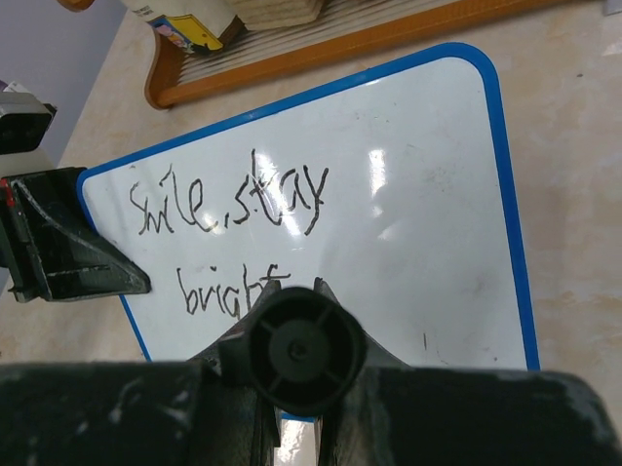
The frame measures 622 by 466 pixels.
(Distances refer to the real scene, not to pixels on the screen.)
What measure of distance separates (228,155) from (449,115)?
0.126m

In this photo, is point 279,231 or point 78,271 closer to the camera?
point 279,231

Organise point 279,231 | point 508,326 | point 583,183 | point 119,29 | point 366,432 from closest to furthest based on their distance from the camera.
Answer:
point 366,432, point 508,326, point 279,231, point 583,183, point 119,29

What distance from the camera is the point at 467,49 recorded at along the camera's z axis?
164mm

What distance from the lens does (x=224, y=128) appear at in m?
0.224

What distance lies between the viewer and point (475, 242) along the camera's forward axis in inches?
7.35

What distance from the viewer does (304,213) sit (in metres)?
0.220

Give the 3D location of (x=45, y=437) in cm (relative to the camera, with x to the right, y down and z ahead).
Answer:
(-2.1, 1.6, 3.0)

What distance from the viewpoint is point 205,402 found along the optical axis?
3.3 centimetres

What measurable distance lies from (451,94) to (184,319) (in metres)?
0.242

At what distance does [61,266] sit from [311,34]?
33.9 centimetres

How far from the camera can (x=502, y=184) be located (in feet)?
0.568

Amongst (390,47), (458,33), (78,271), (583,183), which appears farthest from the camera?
(390,47)

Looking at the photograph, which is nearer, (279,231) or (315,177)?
(315,177)

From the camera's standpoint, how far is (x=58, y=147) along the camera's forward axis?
2.255 ft

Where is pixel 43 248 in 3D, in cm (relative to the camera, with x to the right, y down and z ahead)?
(-20.5, 1.2, 28.9)

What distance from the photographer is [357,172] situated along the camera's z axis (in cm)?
19.9

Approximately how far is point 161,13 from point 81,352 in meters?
0.415

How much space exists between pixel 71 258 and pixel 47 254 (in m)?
0.017

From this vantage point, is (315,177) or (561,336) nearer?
(315,177)

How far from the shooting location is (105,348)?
1.470 feet

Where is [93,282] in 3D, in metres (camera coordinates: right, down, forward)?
(-0.173, 0.039, 0.301)

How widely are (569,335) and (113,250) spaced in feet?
1.066
